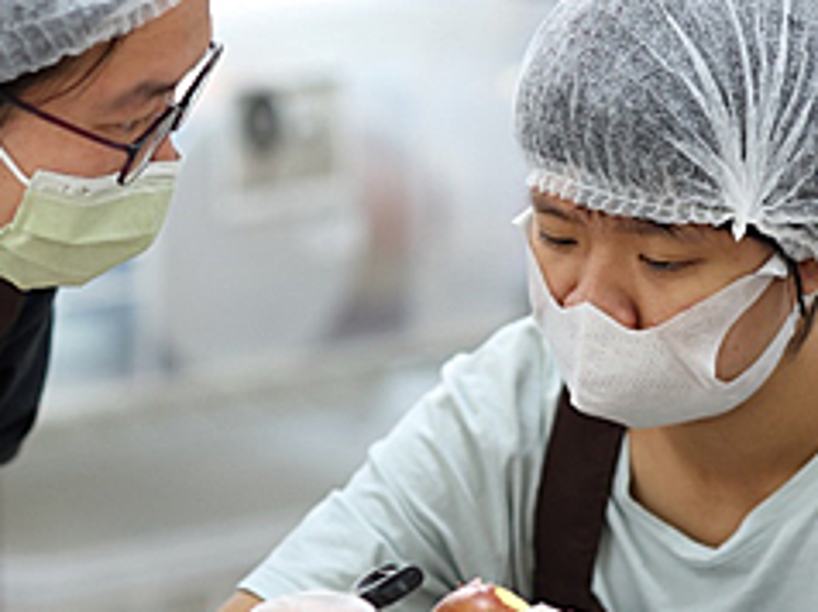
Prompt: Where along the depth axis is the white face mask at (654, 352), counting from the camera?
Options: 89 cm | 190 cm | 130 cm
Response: 190 cm

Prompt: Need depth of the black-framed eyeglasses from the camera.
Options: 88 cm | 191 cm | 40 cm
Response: 191 cm

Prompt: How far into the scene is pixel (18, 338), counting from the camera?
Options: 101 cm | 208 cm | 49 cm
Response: 208 cm

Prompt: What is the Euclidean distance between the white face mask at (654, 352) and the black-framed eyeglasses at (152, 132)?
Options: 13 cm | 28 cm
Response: 28 cm

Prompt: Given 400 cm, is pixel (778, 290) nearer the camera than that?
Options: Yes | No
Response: Yes

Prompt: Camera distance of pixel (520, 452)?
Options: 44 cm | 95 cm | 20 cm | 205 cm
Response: 205 cm

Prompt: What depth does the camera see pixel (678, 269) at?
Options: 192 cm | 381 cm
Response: 192 cm

